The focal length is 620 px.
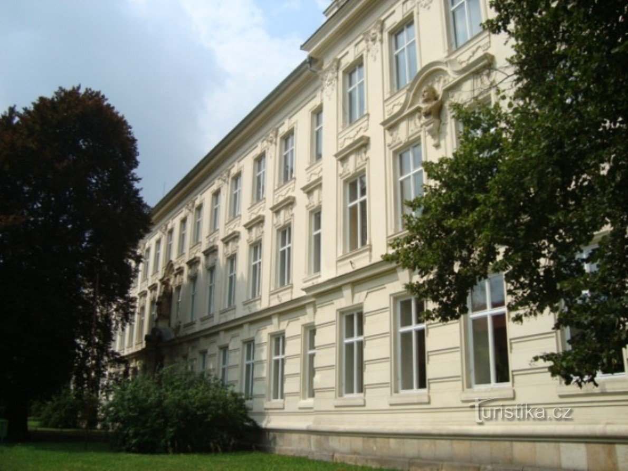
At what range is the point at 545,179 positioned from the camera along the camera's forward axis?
7.43 meters

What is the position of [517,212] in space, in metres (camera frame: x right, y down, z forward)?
(2.55, -0.28, 7.75)

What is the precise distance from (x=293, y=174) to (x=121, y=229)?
362 inches

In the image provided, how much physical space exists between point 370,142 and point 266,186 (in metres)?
8.14

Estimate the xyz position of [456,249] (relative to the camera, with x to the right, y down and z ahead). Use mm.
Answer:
(2064, 198, 8938)

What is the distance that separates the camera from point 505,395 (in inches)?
487

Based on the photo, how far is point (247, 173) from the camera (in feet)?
91.8

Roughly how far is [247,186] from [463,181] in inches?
761

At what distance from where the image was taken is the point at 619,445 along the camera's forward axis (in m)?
10.1

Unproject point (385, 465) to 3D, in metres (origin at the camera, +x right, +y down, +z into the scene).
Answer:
(1.73, 5.57, 14.97)

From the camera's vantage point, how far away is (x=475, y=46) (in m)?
15.1

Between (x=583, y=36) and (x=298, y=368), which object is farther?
(x=298, y=368)

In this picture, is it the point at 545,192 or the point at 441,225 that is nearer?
the point at 545,192

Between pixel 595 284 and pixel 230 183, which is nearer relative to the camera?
pixel 595 284

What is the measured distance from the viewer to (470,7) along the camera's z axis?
15.8m

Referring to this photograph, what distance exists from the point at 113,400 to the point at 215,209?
39.7 ft

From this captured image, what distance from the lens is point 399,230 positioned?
16.5 metres

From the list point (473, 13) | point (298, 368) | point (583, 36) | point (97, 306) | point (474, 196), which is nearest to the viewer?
point (583, 36)

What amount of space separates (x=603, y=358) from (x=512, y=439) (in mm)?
5865

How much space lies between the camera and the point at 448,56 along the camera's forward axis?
1583 centimetres

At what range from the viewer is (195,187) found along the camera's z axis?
34531mm

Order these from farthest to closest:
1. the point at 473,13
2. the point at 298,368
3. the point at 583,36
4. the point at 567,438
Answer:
the point at 298,368, the point at 473,13, the point at 567,438, the point at 583,36

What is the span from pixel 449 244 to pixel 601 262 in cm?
234
